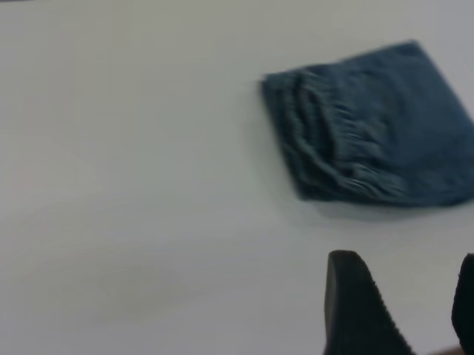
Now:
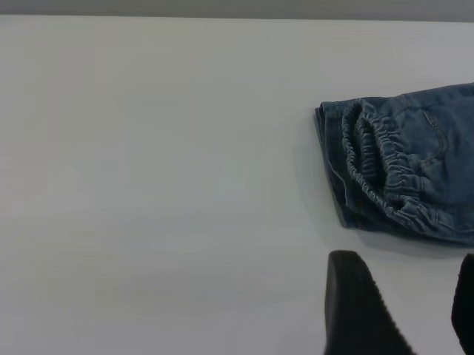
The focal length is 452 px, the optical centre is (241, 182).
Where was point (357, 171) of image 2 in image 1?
[308, 143]
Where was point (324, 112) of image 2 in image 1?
[270, 84]
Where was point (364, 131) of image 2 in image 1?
[309, 101]
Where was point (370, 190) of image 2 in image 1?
[323, 161]
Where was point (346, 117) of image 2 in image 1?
[290, 88]
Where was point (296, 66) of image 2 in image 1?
[234, 40]
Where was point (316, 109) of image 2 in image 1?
[262, 82]
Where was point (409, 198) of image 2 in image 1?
[360, 165]
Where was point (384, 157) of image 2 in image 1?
[332, 127]
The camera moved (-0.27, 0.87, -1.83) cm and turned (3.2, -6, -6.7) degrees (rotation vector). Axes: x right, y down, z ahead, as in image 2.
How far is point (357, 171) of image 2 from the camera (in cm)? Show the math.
Match in image 1: (308, 143)
Lens distortion: small
Corrected for the turn = (308, 143) rotated by (-3.2, 6, 6.7) degrees = (360, 179)
Parallax in y = 179 − 171 = 8 px, too small to triangulate
Estimated depth ≈ 50.0 cm
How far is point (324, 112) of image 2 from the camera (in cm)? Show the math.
Match in image 1: (270, 84)
Lens distortion: small
Corrected for the turn = (270, 84) rotated by (-3.2, 6, 6.7) degrees = (327, 116)
Parallax in y = 116 − 112 = 4 px, too small to triangulate
Estimated depth ≈ 58.9 cm
